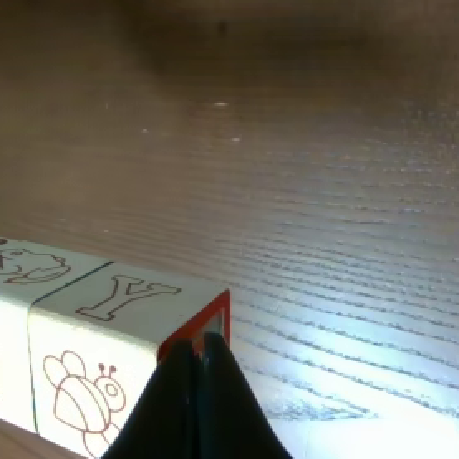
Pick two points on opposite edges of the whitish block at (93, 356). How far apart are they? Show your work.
Actual size ≈ 4.0 cm
Edges: (37, 409), (180, 276)
Size in pixels = √((180 - 37)² + (409 - 276)²) = 195 px
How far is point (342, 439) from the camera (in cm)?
22.7
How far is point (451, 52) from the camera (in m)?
0.195
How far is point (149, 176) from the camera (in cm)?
26.7
